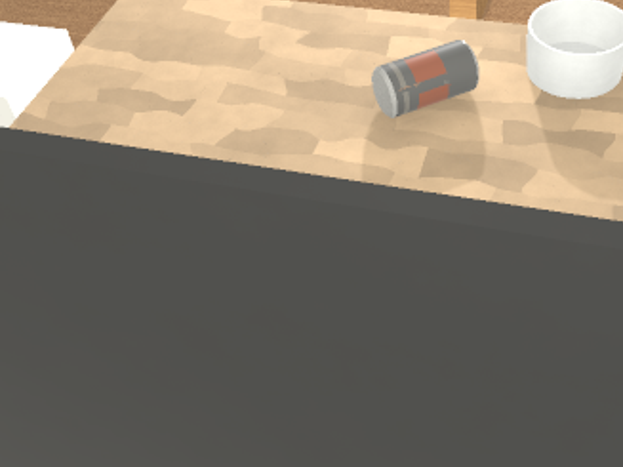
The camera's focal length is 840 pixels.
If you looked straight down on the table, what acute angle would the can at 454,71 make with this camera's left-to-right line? about 23 degrees
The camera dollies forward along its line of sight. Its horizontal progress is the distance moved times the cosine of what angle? about 47 degrees
